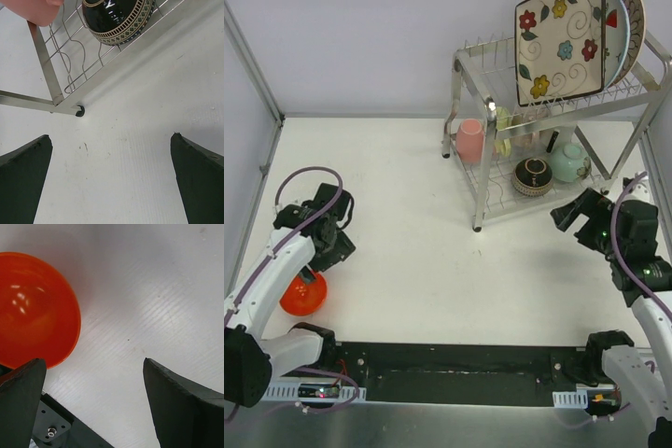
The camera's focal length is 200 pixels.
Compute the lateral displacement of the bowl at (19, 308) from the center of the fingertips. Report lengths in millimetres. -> Left: 84 mm
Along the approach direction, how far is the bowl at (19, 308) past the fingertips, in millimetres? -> 80 mm
